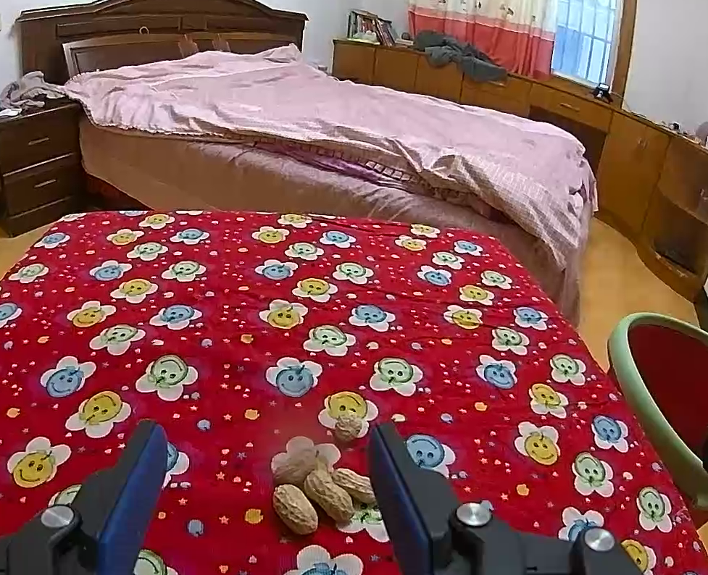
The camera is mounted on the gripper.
Which object lies further away from the lens, the spot at pixel 108,494 or the spot at pixel 127,106?
Answer: the spot at pixel 127,106
From where the camera sits, does the spot at pixel 151,17 lie nearer than the spot at pixel 317,61? Write 1 for yes and 0 for no.
Answer: 1
So which is further, the spot at pixel 631,240 or the spot at pixel 358,23?
Answer: the spot at pixel 358,23
From where this photo was taken, how far away is the spot at pixel 237,46 in meters?
Answer: 2.42 metres
If you stretched a string from the spot at pixel 108,494 straight to the spot at pixel 631,240, how long would it be in meters?
Answer: 3.18 metres
